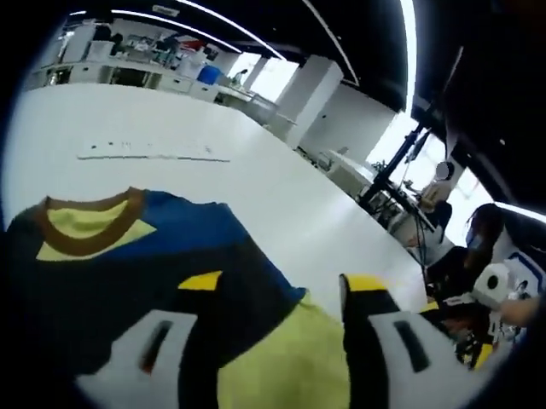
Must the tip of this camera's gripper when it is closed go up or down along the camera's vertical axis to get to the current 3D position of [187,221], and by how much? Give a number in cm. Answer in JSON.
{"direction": "up", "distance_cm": 2.7}

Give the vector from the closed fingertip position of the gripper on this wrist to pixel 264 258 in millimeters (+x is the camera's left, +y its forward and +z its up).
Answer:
(14, 57, -11)

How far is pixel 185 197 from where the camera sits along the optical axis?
20.5cm

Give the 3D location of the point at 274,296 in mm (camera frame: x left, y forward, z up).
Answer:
(6, 149, -89)

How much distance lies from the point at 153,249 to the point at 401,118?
5.31 m

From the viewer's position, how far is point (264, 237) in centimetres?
23.0

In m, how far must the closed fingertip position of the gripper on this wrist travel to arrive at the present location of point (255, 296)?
0.04

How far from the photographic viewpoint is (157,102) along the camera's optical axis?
1.386 feet

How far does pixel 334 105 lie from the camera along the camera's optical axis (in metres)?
4.55

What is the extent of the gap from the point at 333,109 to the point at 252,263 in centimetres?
539.2

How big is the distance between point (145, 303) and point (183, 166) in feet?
0.72

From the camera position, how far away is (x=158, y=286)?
102mm

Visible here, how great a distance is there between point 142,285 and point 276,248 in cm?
16.3

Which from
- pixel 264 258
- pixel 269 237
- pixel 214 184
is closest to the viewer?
pixel 264 258

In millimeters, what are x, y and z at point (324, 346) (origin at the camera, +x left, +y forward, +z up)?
(-43, 128, -143)

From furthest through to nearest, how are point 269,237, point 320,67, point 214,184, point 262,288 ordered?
point 320,67, point 214,184, point 269,237, point 262,288

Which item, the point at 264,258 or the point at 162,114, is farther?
the point at 162,114

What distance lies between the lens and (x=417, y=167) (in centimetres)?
344.9

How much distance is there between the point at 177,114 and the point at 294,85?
4373mm

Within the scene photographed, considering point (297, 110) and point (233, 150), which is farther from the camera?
point (297, 110)

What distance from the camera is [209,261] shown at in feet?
0.49

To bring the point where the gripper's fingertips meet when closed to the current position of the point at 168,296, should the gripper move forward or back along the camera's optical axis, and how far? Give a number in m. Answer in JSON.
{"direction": "back", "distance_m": 0.024}

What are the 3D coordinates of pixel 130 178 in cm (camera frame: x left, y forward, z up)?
(19.1, 16.7, 2.7)

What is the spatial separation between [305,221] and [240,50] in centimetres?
791.7

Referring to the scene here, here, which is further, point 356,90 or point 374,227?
point 356,90

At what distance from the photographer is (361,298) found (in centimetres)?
8.3

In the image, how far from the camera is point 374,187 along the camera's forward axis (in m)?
0.81
